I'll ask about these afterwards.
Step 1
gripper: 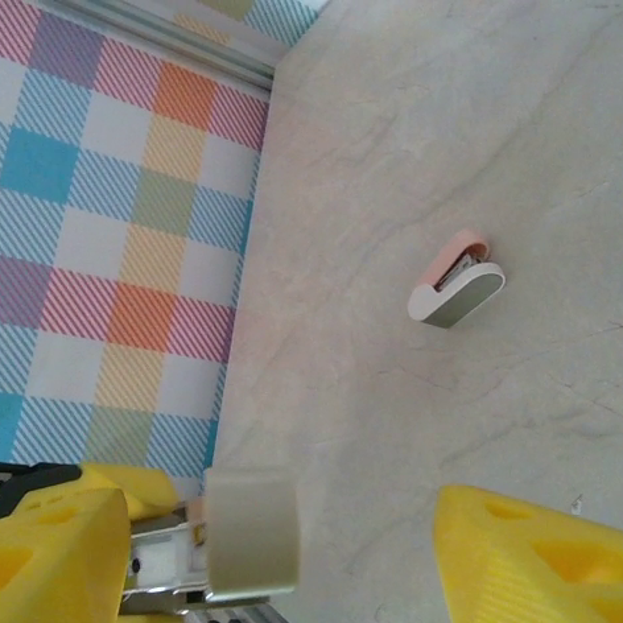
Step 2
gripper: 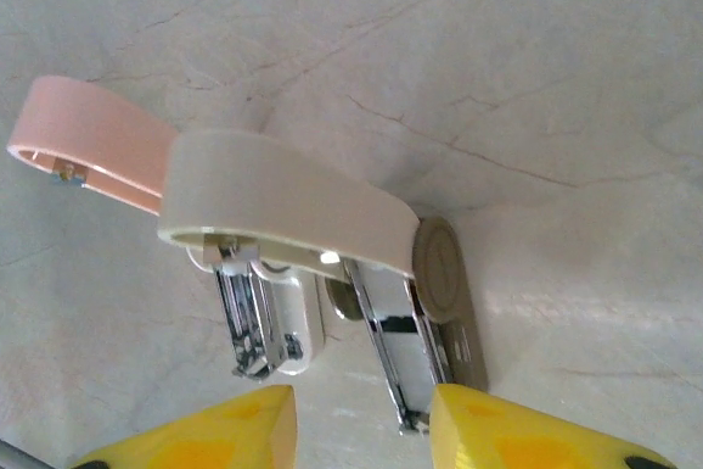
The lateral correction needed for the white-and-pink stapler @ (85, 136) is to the left.
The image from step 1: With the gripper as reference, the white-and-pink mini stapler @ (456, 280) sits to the right.
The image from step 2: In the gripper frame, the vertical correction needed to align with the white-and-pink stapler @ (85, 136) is 1.9 in up.
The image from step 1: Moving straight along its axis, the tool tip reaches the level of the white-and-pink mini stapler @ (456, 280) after 9.3 in.
